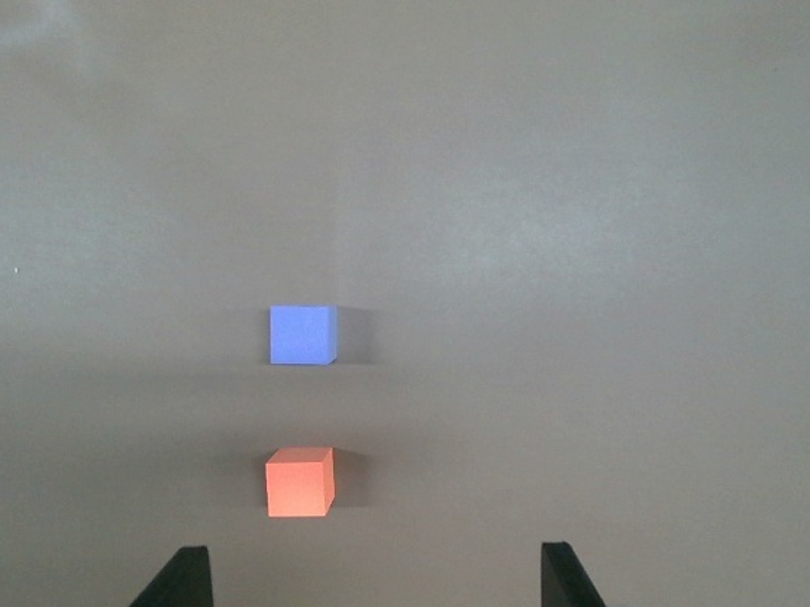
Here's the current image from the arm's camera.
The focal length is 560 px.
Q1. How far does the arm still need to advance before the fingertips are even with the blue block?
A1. ~0.43 meters

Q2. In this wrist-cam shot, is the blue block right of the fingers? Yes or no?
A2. no

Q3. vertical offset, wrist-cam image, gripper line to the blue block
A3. up 0.03 meters

